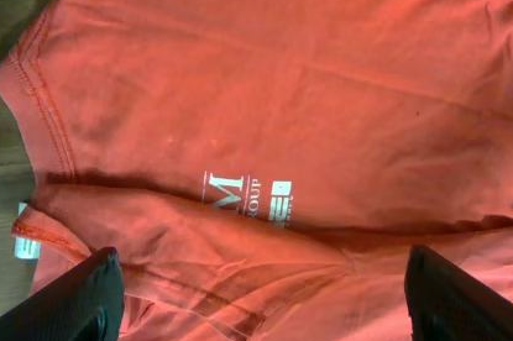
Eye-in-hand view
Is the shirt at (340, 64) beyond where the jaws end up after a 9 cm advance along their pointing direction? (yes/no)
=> yes
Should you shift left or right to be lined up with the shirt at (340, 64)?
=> right
